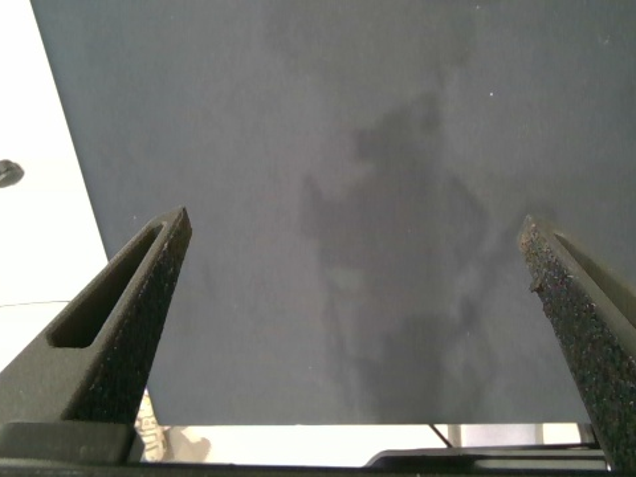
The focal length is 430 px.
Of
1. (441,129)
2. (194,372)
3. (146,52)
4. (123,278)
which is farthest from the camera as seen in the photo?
(194,372)

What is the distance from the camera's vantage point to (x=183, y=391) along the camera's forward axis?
39.9 cm

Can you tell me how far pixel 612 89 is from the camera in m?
0.267

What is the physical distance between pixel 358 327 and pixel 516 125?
0.189m

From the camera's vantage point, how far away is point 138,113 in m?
0.328

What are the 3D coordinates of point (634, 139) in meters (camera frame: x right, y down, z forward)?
(0.203, -0.063, 0.273)

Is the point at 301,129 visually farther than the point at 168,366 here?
No

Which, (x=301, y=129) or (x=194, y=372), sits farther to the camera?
(x=194, y=372)

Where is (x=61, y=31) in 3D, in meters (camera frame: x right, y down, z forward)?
(-0.193, -0.156, 0.320)

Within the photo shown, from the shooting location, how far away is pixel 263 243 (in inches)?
13.46

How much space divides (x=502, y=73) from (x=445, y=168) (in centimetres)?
7.0

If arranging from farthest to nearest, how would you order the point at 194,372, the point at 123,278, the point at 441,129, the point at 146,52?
the point at 194,372 > the point at 146,52 > the point at 441,129 > the point at 123,278

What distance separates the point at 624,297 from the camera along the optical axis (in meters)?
0.093

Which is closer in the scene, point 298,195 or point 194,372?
point 298,195

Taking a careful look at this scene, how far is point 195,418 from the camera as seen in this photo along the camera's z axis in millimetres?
405

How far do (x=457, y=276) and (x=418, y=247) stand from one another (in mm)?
37

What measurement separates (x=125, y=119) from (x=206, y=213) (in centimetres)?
9.5

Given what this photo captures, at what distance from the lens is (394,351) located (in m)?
0.348

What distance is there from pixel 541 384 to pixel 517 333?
49 mm

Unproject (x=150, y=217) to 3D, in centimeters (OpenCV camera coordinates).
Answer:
(-13.7, -1.7, 35.2)

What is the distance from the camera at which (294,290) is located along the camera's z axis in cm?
34.9

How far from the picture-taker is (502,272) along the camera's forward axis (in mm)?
313

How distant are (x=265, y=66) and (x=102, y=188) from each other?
0.555 ft
